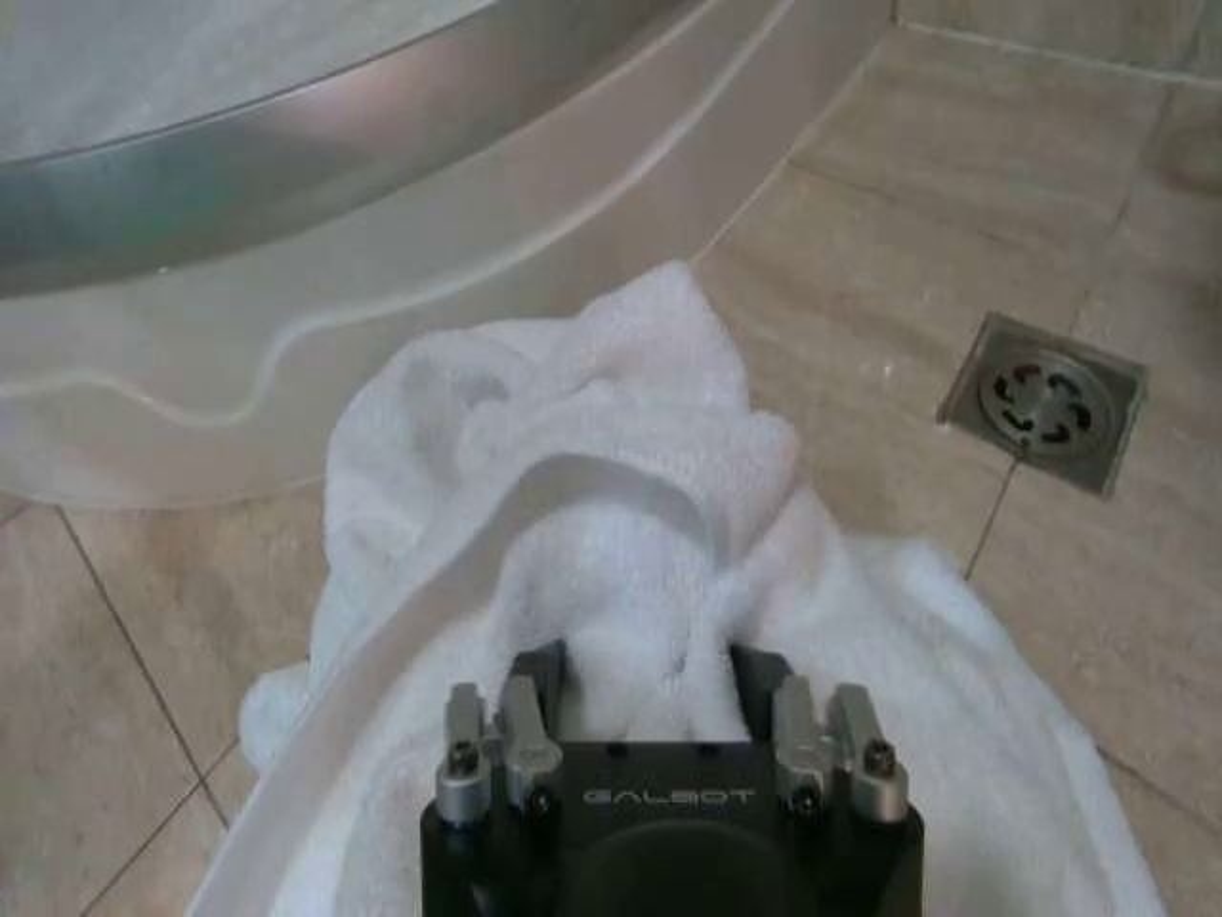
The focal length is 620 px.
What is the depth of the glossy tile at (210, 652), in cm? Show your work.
Real size ≈ 16.0 cm
Opposite edges: (196, 511), (221, 750)
Apparent size = √((221 - 196)² + (750 - 511)²) = 240 px
Distance = focal length × real size / apparent size = 620 × 16.0 / 240 = 41.3 cm
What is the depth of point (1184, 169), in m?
0.518
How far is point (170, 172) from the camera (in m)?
0.363
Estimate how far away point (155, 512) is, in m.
0.484
